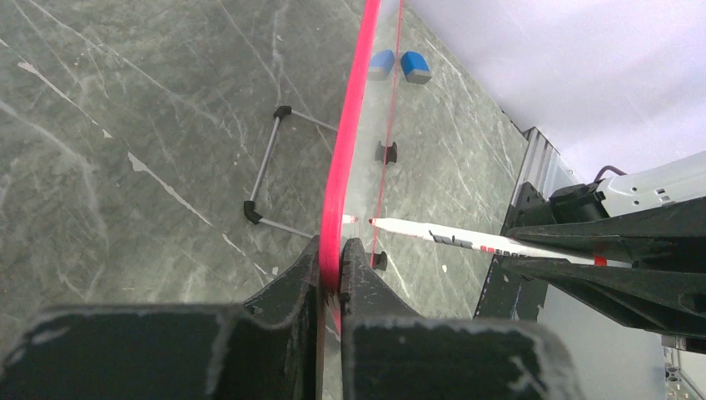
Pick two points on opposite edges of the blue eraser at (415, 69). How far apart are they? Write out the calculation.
Physical size: about 5.7 cm
Edge pixels: (409, 51), (421, 84)
Size in the image = sqrt((421 - 409)^2 + (84 - 51)^2) = 35 px
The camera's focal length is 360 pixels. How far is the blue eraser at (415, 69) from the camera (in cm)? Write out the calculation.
Distance = focal length * physical size / size in the image = 360 * 5.7 / 35 = 58.6 cm
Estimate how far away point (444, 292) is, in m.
0.481
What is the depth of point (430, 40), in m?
0.697
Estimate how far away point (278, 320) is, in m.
0.070
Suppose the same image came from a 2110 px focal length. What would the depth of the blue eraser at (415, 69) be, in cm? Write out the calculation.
Distance = focal length * physical size / size in the image = 2110 * 5.7 / 35 = 343.6 cm
